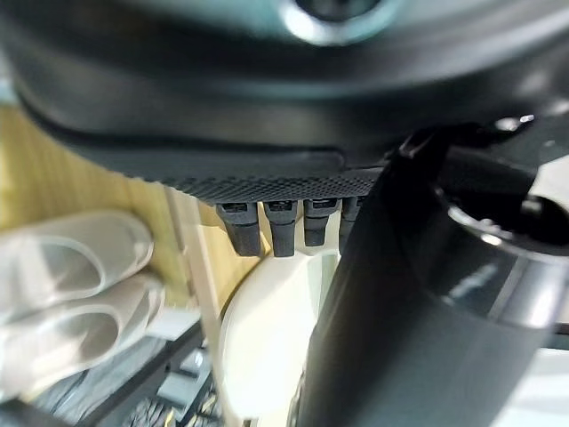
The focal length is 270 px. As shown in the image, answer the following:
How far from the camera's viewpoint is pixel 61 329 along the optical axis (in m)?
0.369

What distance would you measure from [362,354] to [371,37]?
0.200 ft

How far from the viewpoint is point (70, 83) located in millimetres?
44

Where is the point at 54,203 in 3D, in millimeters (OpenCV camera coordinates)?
(-342, -31, 380)

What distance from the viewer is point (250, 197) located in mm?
93

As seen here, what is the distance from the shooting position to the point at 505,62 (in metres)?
0.040

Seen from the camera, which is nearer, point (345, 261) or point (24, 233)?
point (345, 261)

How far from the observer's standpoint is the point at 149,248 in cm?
46.7

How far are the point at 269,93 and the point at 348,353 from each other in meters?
0.058

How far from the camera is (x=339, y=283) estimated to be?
6.8 centimetres

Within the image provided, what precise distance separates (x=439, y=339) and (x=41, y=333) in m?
0.480

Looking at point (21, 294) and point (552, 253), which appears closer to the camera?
point (552, 253)

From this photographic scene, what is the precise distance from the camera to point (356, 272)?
6.2cm

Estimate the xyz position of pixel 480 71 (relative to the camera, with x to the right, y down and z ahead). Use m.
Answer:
(0.028, -0.024, 0.041)

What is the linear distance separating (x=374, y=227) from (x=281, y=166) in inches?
1.01

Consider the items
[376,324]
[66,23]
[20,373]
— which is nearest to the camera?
[66,23]

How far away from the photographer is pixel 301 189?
83 mm

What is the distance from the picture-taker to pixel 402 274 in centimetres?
5.3

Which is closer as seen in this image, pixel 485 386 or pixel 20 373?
pixel 485 386

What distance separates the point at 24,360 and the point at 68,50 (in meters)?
0.466

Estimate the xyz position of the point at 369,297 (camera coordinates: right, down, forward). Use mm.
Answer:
(16, 16, 59)

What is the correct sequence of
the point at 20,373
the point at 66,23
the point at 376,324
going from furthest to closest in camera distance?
the point at 20,373
the point at 376,324
the point at 66,23

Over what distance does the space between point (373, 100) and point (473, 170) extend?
0.90 inches
